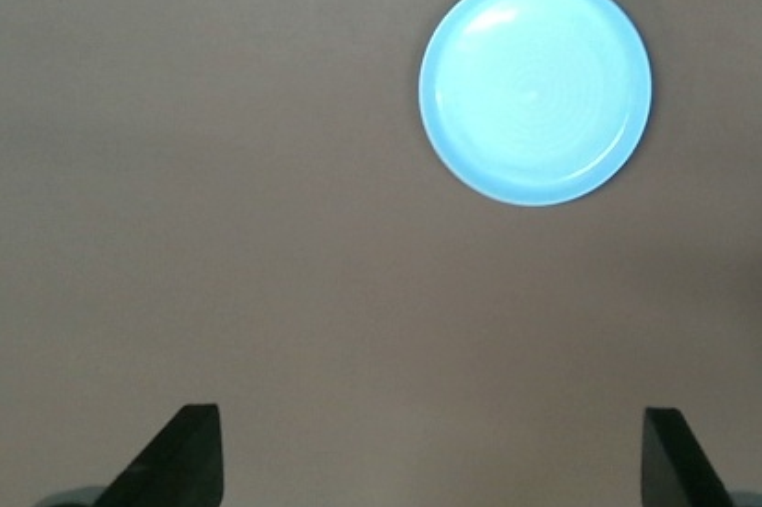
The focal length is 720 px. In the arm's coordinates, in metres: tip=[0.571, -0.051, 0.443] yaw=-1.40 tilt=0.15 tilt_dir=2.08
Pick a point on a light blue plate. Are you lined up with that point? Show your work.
Light blue plate: pixel (534, 87)
Spot straight below the gripper: (538, 179)
Offset right in the picture ≈ -0.003 m
Offset up in the picture ≈ 0.077 m
Picture right, in the arm's axes = (cos(yaw), sin(yaw)) = (cos(-1.40), sin(-1.40)) = (0.170, -0.985)
Picture up, in the arm's axes = (-sin(yaw), cos(yaw)) = (0.985, 0.170)
Move = offset right × picture right + offset up × picture up = -0.003 × (0.170, -0.985) + 0.077 × (0.985, 0.170) = (0.075, 0.016) m
Target = tip + move = (0.571, -0.051) + (0.075, 0.016) = (0.646, -0.035) m
Distance to move = √(0.075² + 0.016²) = 0.077 m
Lined up (within 0.02 m)? 0.077 ≥ 0.02, so no
